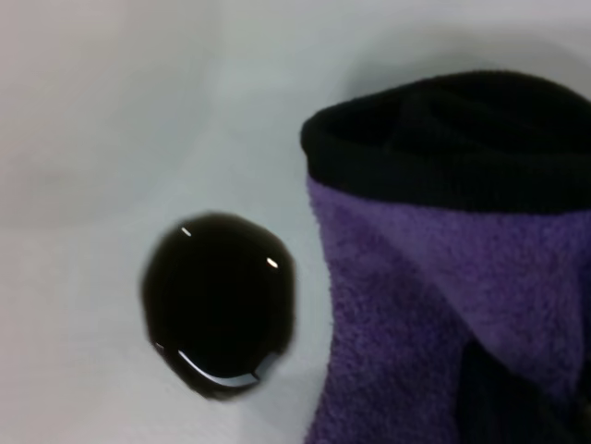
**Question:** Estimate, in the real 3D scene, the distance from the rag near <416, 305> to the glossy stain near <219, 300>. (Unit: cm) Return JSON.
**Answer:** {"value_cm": 5.3}

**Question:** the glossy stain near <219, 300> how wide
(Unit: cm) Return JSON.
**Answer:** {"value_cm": 3.8}

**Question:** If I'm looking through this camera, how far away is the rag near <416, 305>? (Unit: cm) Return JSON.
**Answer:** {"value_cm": 10.4}

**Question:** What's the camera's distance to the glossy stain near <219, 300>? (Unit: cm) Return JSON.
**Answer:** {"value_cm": 13.8}

